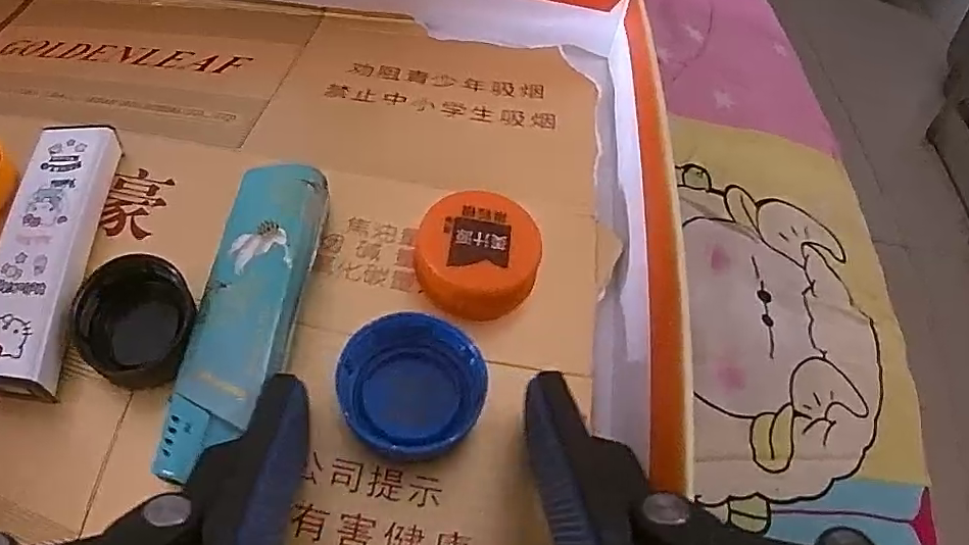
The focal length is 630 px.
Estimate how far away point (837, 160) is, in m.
0.203
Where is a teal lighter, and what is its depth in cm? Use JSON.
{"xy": [277, 216], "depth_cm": 14.6}
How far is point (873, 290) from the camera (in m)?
0.162
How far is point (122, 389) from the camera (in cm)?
12.9
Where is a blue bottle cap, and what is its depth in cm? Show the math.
Position in the image: (414, 378)
Opposite edges: (342, 352), (476, 419)
Apparent span = sqrt((476 - 342)**2 + (419 - 352)**2) = 150 px
Actual span ~ 3.1 cm
Distance = focal length * actual span / apparent span = 630 * 3.1 / 150 = 13.0 cm
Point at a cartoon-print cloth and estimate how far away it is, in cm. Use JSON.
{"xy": [822, 456], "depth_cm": 12.8}
